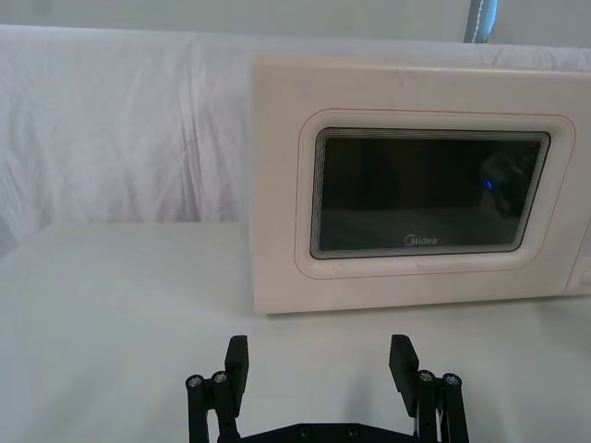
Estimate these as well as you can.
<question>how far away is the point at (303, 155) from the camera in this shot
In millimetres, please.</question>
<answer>311 mm from the camera.</answer>
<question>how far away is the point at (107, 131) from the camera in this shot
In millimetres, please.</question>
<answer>641 mm from the camera.</answer>
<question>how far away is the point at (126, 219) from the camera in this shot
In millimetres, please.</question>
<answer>701 mm from the camera.</answer>
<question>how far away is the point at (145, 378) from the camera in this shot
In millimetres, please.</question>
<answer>316 mm from the camera.</answer>
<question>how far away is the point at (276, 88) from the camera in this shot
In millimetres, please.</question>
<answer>285 mm from the camera.</answer>
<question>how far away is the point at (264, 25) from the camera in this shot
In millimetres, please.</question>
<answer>821 mm from the camera.</answer>
